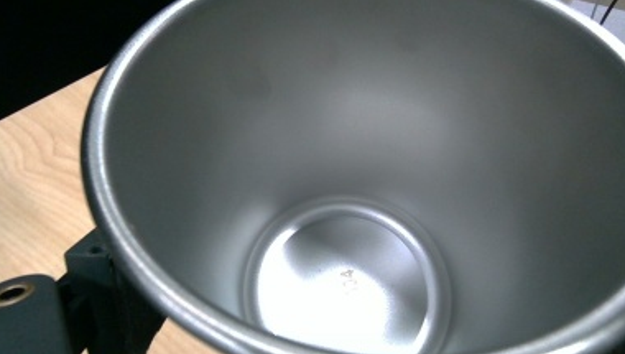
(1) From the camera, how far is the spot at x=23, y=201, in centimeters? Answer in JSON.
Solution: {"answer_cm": 29.9}
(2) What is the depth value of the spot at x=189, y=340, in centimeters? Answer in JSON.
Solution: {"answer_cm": 22.1}
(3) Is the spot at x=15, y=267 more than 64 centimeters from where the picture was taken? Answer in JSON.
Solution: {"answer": false}
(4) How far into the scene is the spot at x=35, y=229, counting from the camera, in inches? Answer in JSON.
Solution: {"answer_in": 11.1}
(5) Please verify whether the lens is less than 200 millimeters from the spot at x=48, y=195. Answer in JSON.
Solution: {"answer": false}
